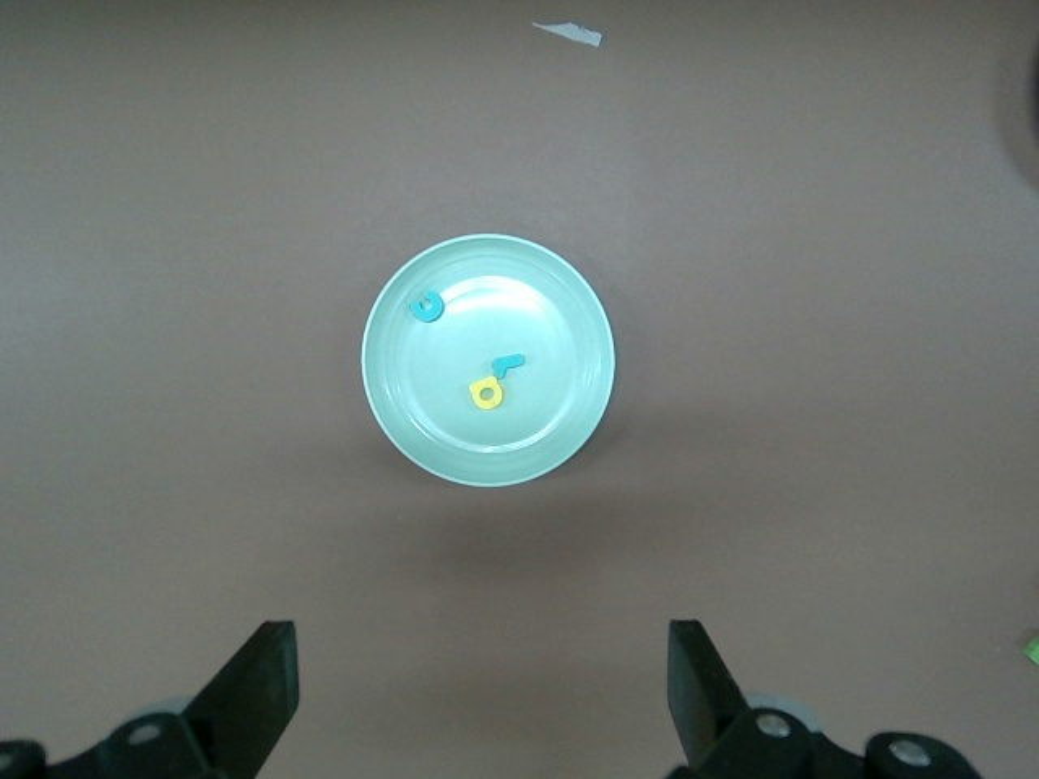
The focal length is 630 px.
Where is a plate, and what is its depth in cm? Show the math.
Location: (489, 340)
Opposite edges: (362, 360), (614, 360)
Span in pixels = 614 - 362 = 252 px
Physical span ≈ 19.7 cm
Depth = focal length × physical span / span in pixels = 630 × 19.7 / 252 = 49.2 cm
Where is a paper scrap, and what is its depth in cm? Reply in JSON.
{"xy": [572, 31], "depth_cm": 48.5}
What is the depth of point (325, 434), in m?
0.53
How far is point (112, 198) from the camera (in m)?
0.50
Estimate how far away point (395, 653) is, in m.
0.55
